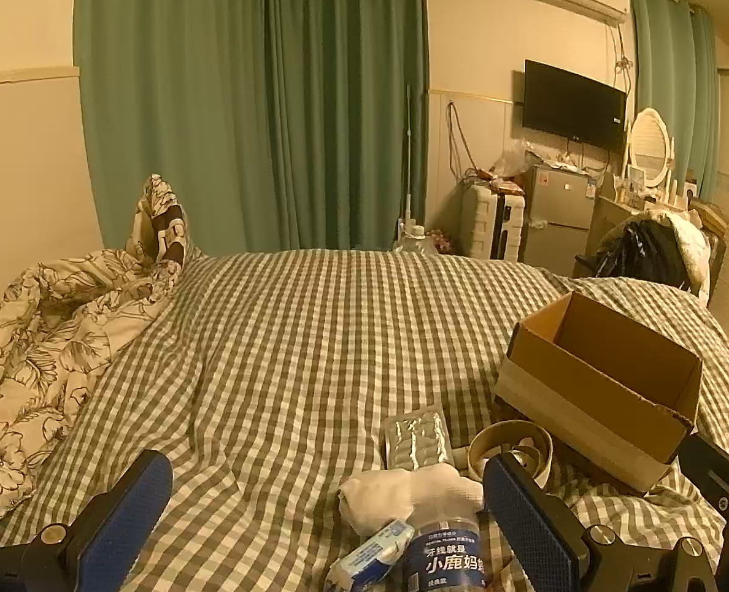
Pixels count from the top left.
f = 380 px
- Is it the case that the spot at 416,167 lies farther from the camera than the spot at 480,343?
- Yes.
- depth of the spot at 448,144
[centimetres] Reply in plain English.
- Close to 203.9cm.
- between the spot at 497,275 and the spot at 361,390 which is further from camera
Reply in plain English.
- The spot at 497,275 lies farther out.
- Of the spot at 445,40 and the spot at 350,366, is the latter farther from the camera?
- No.
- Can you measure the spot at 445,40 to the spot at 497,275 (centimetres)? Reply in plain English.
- Looks like 184.4cm.
